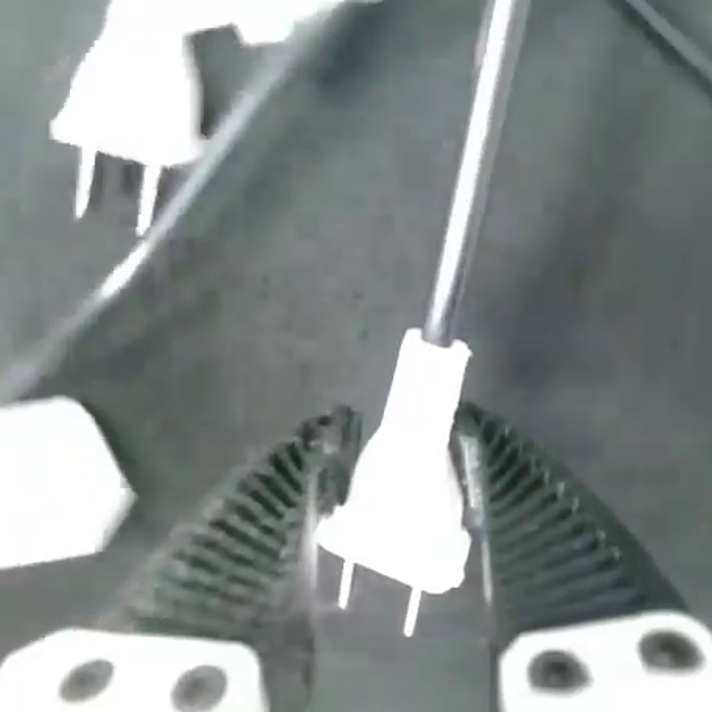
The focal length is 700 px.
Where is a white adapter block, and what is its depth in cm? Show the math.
Pixel: (36, 490)
Edge pixels: (20, 405), (43, 561)
Apparent size = sqrt((43 - 20)**2 + (561 - 405)**2) = 158 px
True size ~ 3.7 cm
Distance from the camera = focal length * true size / apparent size = 700 * 3.7 / 158 = 16.4 cm
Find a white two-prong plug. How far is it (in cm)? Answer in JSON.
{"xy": [400, 524], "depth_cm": 11.6}
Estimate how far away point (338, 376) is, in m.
0.157
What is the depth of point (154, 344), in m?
0.156
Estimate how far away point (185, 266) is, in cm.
14.8
